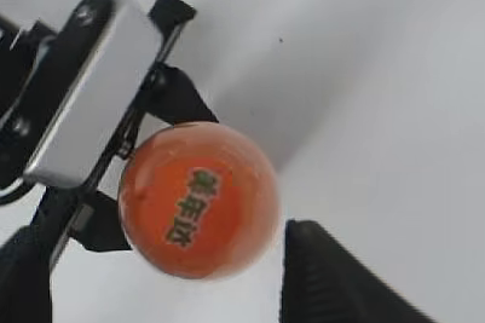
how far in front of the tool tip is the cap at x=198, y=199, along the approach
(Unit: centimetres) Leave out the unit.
4.3
